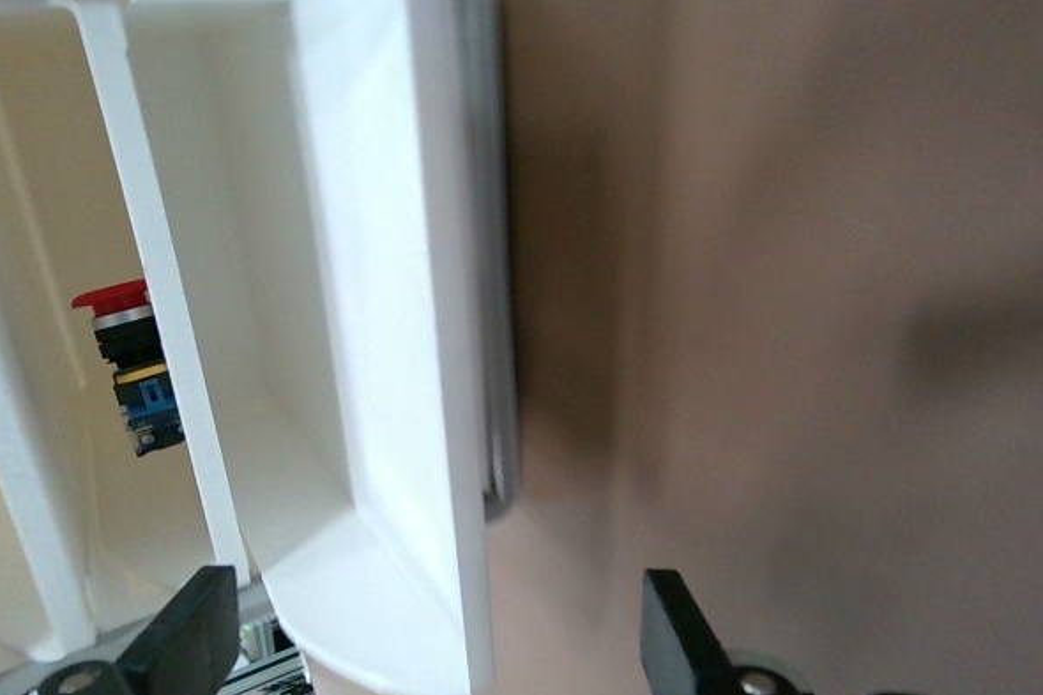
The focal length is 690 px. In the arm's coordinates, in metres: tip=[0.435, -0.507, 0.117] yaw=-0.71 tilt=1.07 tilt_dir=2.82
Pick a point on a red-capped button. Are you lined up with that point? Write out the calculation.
Red-capped button: pixel (110, 301)
Going straight down, the gripper lands at: (773, 454)
Offset right in the picture ≈ -0.211 m
Offset up in the picture ≈ 0.023 m
Picture right, in the arm's axes = (cos(yaw), sin(yaw)) = (cos(-0.71), sin(-0.71)) = (0.758, -0.652)
Picture up, in the arm's axes = (-sin(yaw), cos(yaw)) = (0.652, 0.758)
Move = offset right * picture right + offset up * picture up = -0.211 * (0.758, -0.652) + 0.023 * (0.652, 0.758) = (-0.145, 0.155) m
New position = tip + move = (0.435, -0.507) + (-0.145, 0.155) = (0.290, -0.352) m
Distance to move = sqrt((-0.145)^2 + 0.155^2) = 0.212 m
Lined up (within 0.02 m)? 0.212 >= 0.02, so no
